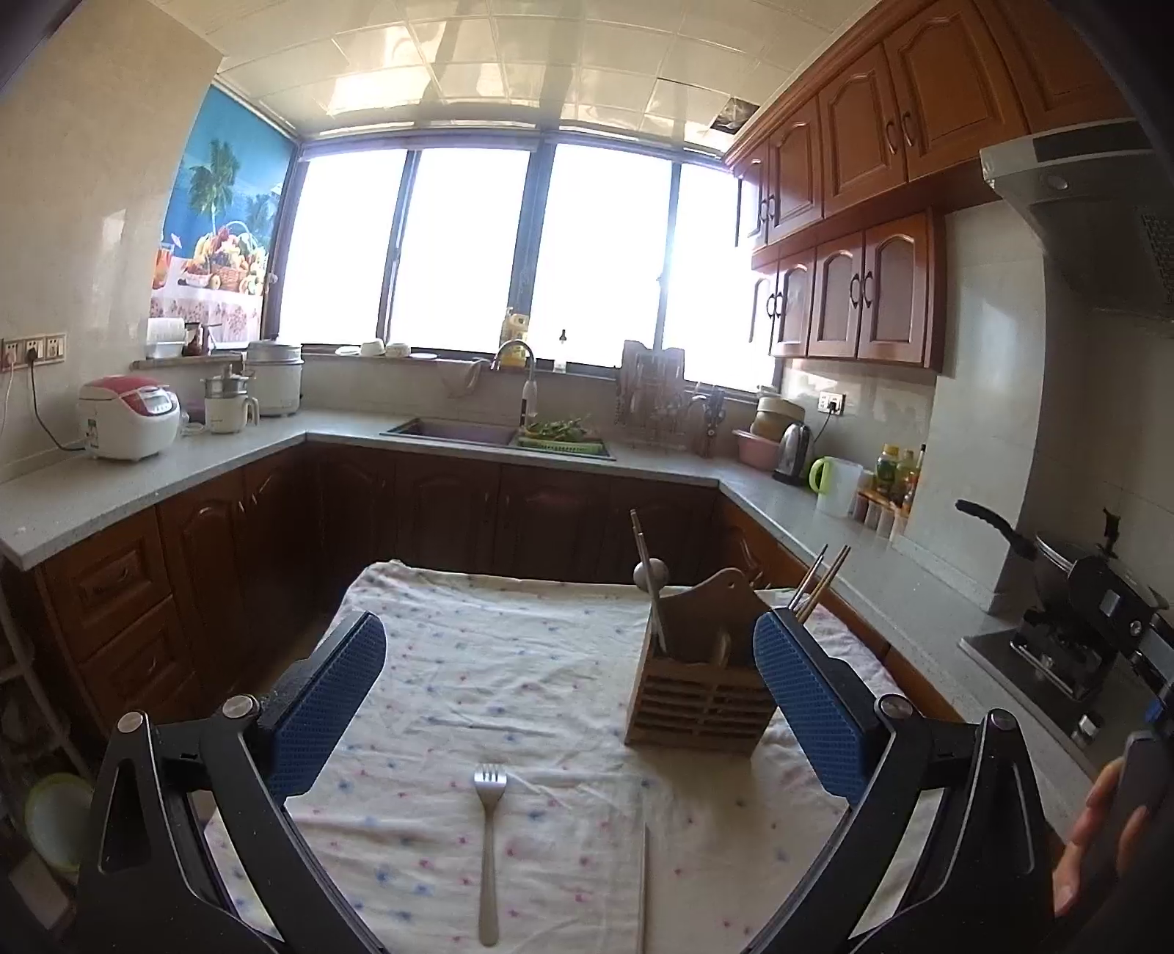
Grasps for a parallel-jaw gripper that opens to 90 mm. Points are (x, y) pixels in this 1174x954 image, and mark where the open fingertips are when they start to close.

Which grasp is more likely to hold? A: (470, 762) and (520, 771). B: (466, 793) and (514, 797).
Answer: B

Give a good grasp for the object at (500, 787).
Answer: [[462, 788], [516, 798]]

